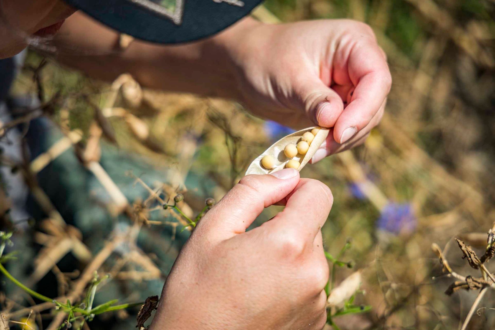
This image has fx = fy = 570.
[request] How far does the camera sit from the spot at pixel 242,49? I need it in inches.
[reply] Measured from the camera, the spot at pixel 242,49 is 14.9 in away.
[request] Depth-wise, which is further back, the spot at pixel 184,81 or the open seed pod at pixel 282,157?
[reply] Looking at the spot at pixel 184,81 and the open seed pod at pixel 282,157, the one further back is the spot at pixel 184,81.
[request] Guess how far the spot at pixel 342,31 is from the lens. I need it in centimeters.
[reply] The spot at pixel 342,31 lies at roughly 34.4 cm from the camera.
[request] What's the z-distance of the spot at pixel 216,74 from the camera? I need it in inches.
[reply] Relative to the camera, the spot at pixel 216,74 sits at a depth of 16.4 in.
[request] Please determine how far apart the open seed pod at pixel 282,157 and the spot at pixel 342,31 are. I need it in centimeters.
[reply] The estimated distance from the spot at pixel 342,31 to the open seed pod at pixel 282,157 is 9.0 cm.
